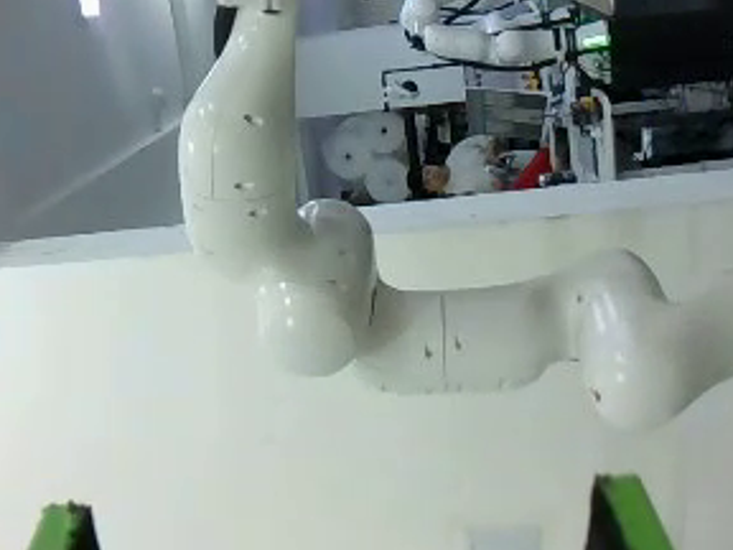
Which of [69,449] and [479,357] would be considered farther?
[69,449]

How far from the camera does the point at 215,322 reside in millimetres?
2043

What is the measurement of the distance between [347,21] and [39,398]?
4594 mm

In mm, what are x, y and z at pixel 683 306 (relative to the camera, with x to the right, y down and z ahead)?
(319, 34, 892)

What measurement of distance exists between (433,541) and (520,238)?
2.507ft

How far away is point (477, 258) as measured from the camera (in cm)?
192.3

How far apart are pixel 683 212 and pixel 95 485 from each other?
1535mm

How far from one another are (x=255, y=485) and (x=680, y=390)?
57.63 inches

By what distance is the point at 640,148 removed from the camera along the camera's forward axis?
10.897ft

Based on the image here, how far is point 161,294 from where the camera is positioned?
80.30 inches

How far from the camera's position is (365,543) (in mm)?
2169

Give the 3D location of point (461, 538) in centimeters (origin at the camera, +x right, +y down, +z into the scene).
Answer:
(23.2, 62.6, 213.2)

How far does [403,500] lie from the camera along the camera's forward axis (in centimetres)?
211.5

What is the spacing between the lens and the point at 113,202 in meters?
3.228

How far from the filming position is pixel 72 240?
7.403 ft

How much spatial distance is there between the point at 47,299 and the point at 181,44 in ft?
6.903

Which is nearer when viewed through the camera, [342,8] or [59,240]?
[59,240]

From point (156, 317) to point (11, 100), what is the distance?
1016mm

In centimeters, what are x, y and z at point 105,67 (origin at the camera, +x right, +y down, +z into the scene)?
(-94.3, -75.1, 319.8)

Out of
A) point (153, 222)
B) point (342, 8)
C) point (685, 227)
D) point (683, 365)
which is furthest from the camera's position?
point (342, 8)

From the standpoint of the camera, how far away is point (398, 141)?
5.220 meters

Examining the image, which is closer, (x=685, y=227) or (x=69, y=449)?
(x=685, y=227)

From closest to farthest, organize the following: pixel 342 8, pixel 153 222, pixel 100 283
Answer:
pixel 100 283, pixel 153 222, pixel 342 8
